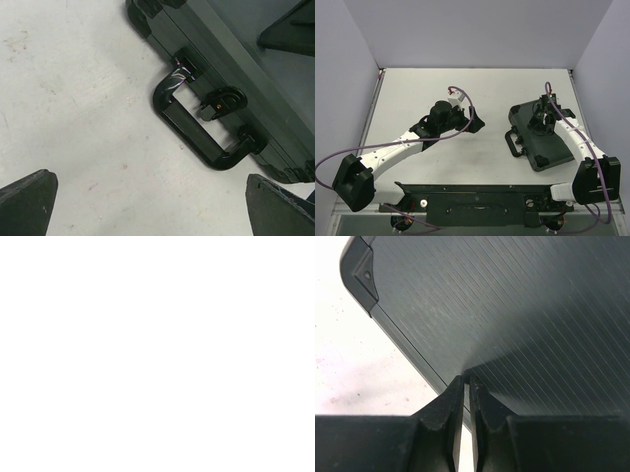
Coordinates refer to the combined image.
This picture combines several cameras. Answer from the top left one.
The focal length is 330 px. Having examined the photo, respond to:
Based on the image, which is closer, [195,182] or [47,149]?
[47,149]

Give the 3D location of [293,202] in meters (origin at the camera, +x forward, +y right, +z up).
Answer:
(0.100, 0.042, -0.027)

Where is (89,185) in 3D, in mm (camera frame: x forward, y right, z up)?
(321, -68, -68)

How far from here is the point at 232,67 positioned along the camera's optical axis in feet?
1.133

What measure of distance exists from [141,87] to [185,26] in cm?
8.4

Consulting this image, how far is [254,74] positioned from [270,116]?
0.178ft

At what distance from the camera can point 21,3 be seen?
13.09 inches

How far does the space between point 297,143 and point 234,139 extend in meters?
0.088

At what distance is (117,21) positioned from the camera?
1.264 feet

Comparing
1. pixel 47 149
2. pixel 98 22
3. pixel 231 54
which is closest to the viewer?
pixel 47 149

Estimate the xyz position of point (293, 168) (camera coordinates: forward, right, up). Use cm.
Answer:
(40.2, 17.1, -6.3)

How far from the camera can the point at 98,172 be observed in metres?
0.330

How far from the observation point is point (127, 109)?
364mm

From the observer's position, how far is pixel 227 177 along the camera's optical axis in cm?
41.3

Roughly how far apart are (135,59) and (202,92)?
89 millimetres

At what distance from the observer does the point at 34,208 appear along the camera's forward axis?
12.5cm

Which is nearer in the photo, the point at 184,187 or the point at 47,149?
the point at 47,149

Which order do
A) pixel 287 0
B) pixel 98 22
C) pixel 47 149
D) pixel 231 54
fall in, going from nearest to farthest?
pixel 47 149, pixel 231 54, pixel 98 22, pixel 287 0

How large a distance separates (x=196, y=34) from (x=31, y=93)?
17.5cm

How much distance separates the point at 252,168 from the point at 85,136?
0.236 meters

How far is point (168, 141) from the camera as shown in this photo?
0.382 m

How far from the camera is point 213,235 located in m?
0.381
